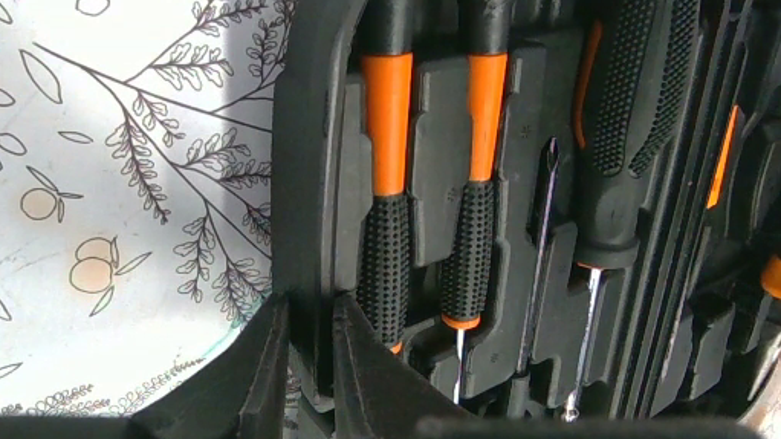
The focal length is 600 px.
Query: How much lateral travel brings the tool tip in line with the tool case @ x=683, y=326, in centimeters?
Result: It's 16.0 cm right.
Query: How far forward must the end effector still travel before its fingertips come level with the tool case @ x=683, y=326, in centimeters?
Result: 4.9 cm or so.
